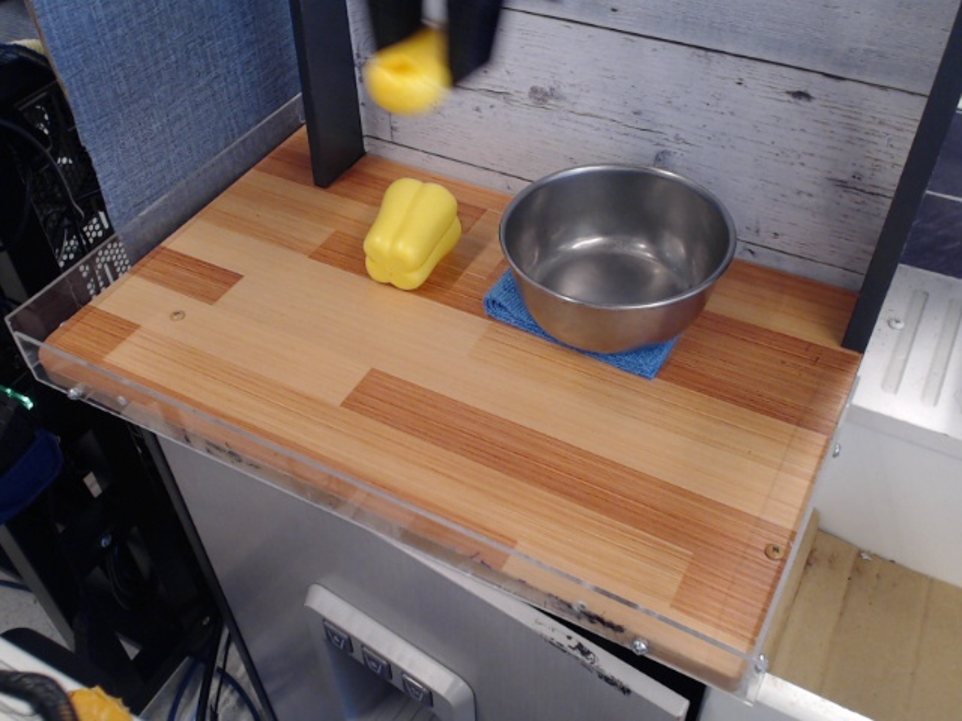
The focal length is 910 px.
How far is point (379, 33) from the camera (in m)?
0.35
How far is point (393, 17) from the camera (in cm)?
34.4
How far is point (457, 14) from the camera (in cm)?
32.4
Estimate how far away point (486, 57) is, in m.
0.35
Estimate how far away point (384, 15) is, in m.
0.34
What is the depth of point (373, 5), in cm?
34.1
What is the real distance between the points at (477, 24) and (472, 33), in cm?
0.4
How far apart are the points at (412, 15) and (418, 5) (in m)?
0.005
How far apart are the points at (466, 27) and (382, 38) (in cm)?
4.0
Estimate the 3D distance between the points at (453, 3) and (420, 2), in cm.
3.9
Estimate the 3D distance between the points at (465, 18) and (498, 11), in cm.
2.4
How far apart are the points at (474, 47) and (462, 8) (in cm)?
1.5
